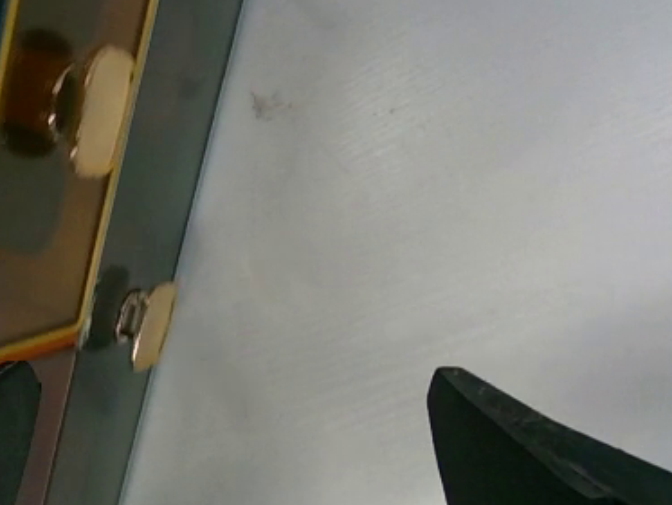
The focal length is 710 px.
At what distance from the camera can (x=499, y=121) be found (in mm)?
303

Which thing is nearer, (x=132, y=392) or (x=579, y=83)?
(x=579, y=83)

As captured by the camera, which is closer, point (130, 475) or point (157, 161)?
point (157, 161)

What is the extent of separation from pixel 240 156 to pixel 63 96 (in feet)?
0.428

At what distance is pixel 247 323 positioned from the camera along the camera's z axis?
1.085 feet

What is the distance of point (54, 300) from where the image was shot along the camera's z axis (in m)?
0.226

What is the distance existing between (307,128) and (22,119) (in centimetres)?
15.3

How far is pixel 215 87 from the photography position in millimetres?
311

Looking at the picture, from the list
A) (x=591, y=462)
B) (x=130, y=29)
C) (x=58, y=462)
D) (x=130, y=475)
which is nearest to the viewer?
(x=591, y=462)

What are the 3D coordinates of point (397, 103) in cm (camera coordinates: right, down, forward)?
(2.5, -6.3, 31.1)

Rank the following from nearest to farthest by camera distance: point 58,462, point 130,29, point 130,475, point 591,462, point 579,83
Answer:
point 591,462 → point 130,29 → point 58,462 → point 579,83 → point 130,475

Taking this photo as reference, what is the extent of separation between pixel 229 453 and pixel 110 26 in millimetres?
209

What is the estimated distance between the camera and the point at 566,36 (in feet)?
0.969

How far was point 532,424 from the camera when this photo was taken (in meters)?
0.109

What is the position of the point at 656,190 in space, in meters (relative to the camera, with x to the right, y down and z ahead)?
(0.125, -0.024, 0.292)

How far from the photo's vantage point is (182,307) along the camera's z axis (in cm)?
33.8

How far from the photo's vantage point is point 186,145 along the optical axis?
0.982ft

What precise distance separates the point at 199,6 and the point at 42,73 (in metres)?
0.098

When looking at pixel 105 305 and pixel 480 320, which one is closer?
pixel 105 305

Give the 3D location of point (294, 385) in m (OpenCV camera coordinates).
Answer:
(-0.020, 0.062, 0.328)

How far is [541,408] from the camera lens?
30.6 cm

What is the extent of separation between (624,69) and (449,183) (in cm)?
7.8

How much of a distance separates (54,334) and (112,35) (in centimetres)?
10.0
